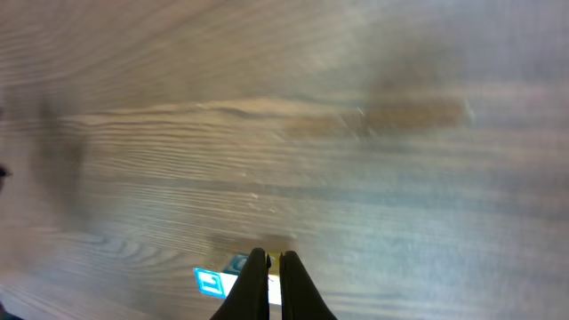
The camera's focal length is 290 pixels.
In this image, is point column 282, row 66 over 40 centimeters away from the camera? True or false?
false
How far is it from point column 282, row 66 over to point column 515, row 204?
about 17.6 centimeters
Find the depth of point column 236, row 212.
about 27.1 centimeters
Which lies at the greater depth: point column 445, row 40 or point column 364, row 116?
point column 364, row 116
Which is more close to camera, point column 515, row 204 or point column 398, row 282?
point column 515, row 204
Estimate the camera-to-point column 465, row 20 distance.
about 15.8 centimeters
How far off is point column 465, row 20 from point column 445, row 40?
about 1.3 centimeters
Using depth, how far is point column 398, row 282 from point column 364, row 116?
about 13.6 centimeters
